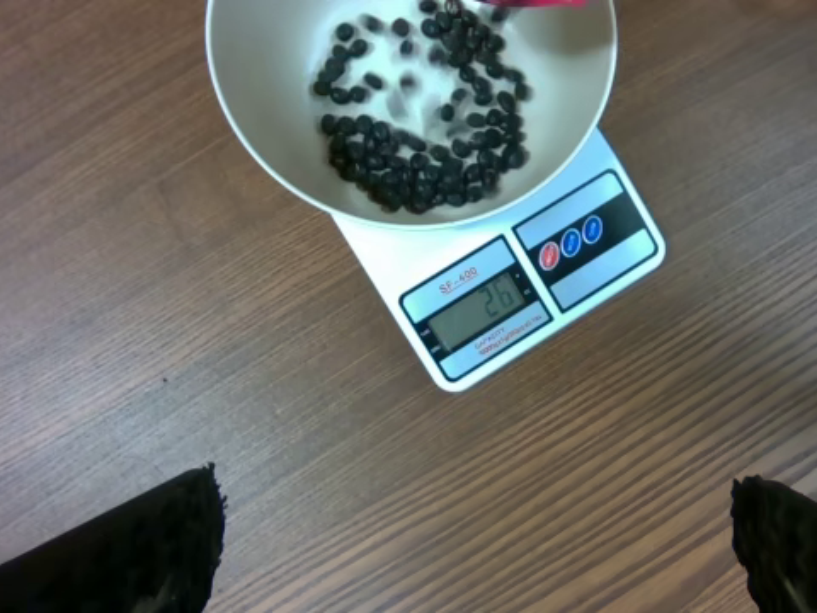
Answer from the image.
how much to move the arm left or right and up or down so it lines up with the white bowl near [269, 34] Left by 10.3 cm, up by 7.4 cm.
Current distance from fingertips to the white scale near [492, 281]? 21.4 cm.
How far must the end effector move forward until its tips are level with the white bowl? 21.3 cm.
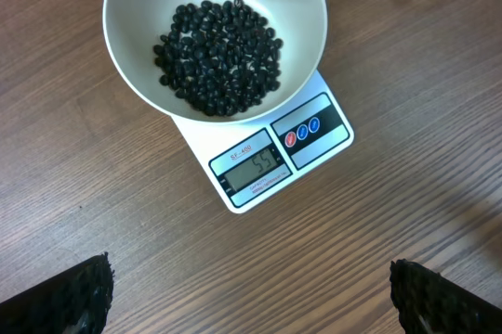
how much to move the arm left or right and up or down so it lines up with the white bowl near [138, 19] Left by 10.3 cm, up by 7.4 cm.
Current distance from fingertips to the white scale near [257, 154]? 21.4 cm.
How far must the end effector move forward until its tips are level with the white bowl? 21.4 cm.
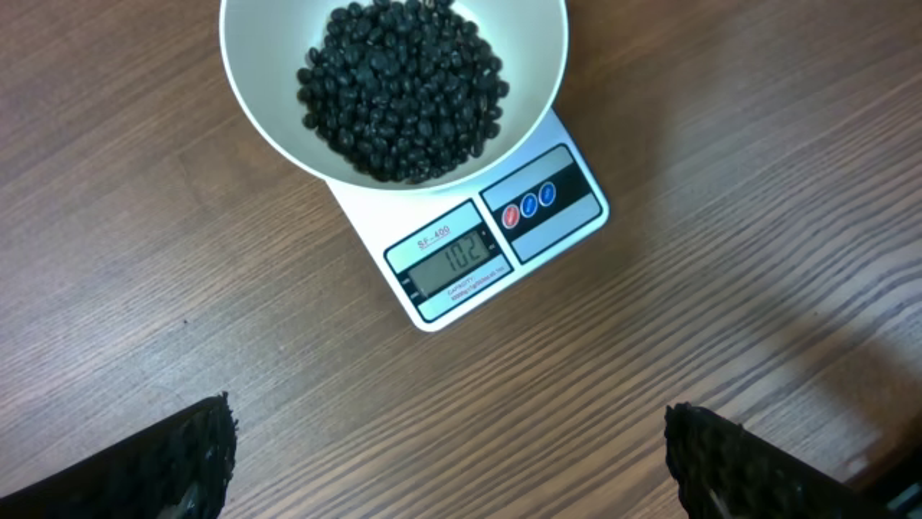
how much to move the arm left or right and up or down so it lines up with the bowl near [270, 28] Left by 10.4 cm, up by 7.5 cm.
Current distance from fingertips to the white scale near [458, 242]? 21.3 cm.
How far must the end effector move forward until its tips are level with the bowl? 21.1 cm.
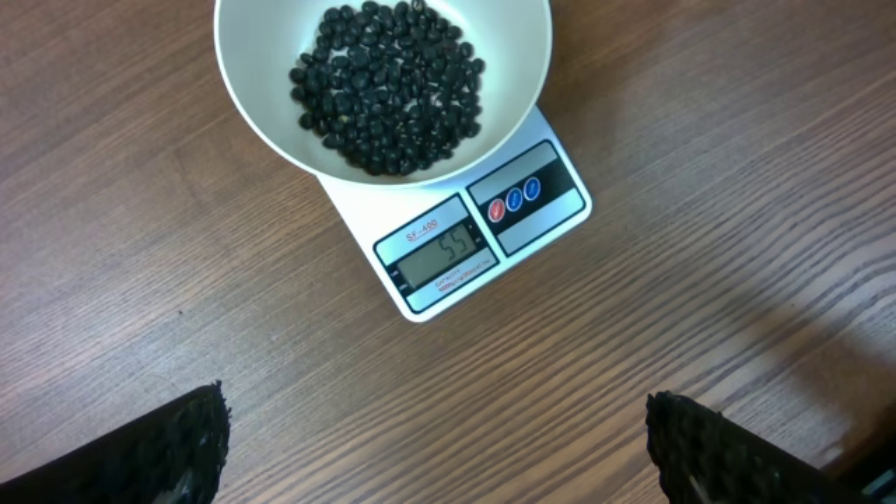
how much to move the arm left or right and up or down so it lines up with the white bowl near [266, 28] Left by 10.3 cm, up by 7.4 cm.
Current distance from fingertips to the white scale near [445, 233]? 21.4 cm.
How far must the end effector move forward until its tips are level with the white bowl? 21.3 cm.
